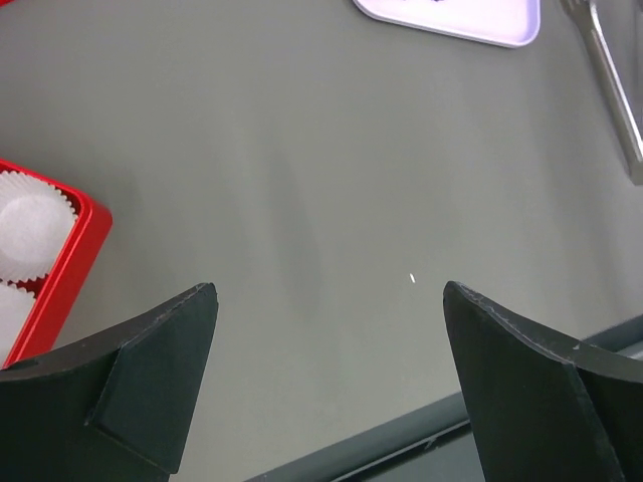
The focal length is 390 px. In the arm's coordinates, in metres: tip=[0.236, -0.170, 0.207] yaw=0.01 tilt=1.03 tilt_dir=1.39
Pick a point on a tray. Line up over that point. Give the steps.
Tray: pixel (498, 22)
Spot straight below the gripper: (263, 292)
Error right in the image ≈ 0.244 m
Error up in the image ≈ 0.289 m
Image right, in the arm's axes = (cos(yaw), sin(yaw)) = (cos(0.01), sin(0.01)) = (1.000, 0.010)
Image up, in the arm's axes = (-sin(yaw), cos(yaw)) = (-0.010, 1.000)
Move = error right × image right + error up × image up = 0.244 × (1.000, 0.010) + 0.289 × (-0.010, 1.000) = (0.241, 0.291) m
Goal = tip + move = (0.236, -0.170) + (0.241, 0.291) = (0.477, 0.121) m
Distance to move = √(0.241² + 0.291²) = 0.378 m
Already lined up (within 0.02 m)? 0.378 ≥ 0.02, so no
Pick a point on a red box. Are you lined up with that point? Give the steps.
Red box: pixel (56, 290)
Spot straight below the gripper: (263, 292)
Error right in the image ≈ -0.138 m
Error up in the image ≈ 0.000 m
Image right, in the arm's axes = (cos(yaw), sin(yaw)) = (cos(0.01), sin(0.01)) = (1.000, 0.010)
Image up, in the arm's axes = (-sin(yaw), cos(yaw)) = (-0.010, 1.000)
Move = error right × image right + error up × image up = -0.138 × (1.000, 0.010) + 0.000 × (-0.010, 1.000) = (-0.138, -0.001) m
Goal = tip + move = (0.236, -0.170) + (-0.138, -0.001) = (0.098, -0.171) m
Distance to move = √((-0.138)² + (-0.001)²) = 0.138 m
Lined up (within 0.02 m)? 0.138 ≥ 0.02, so no
